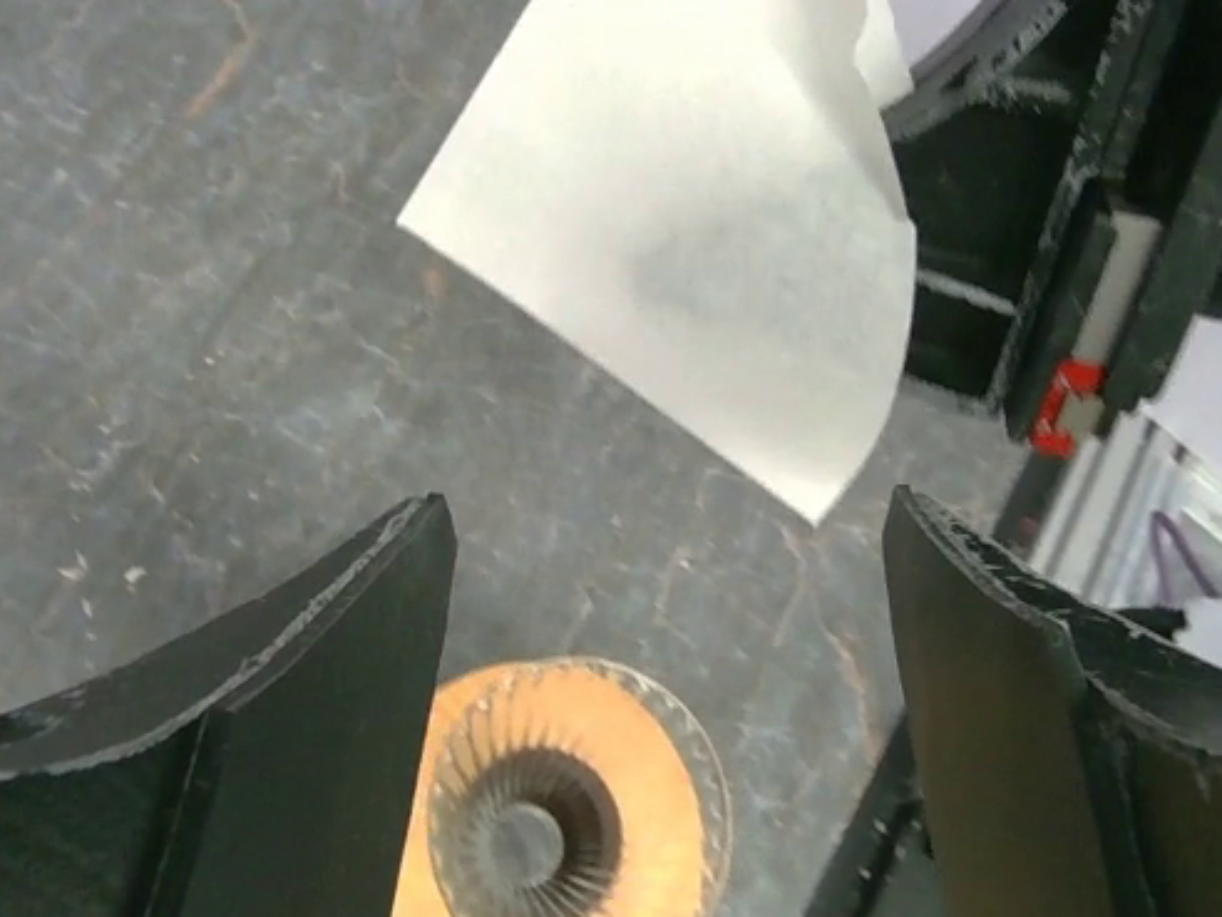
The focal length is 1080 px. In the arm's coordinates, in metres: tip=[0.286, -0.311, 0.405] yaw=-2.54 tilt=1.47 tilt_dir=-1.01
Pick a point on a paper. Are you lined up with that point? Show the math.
Paper: pixel (659, 185)
Going straight down, the gripper lands at: (337, 908)
Gap right in the picture ≈ 0.005 m
Gap up in the picture ≈ 0.085 m
Picture right, in the arm's axes = (cos(yaw), sin(yaw)) = (cos(-2.54), sin(-2.54)) = (-0.824, -0.566)
Picture up, in the arm's axes = (-sin(yaw), cos(yaw)) = (0.566, -0.824)
Move = gap right × picture right + gap up × picture up = 0.005 × (-0.824, -0.566) + 0.085 × (0.566, -0.824) = (0.044, -0.073) m
Goal = tip + move = (0.286, -0.311) + (0.044, -0.073) = (0.330, -0.384) m
Distance to move = √(0.044² + (-0.073)²) = 0.085 m
Lined up (within 0.02 m)? 0.085 ≥ 0.02, so no
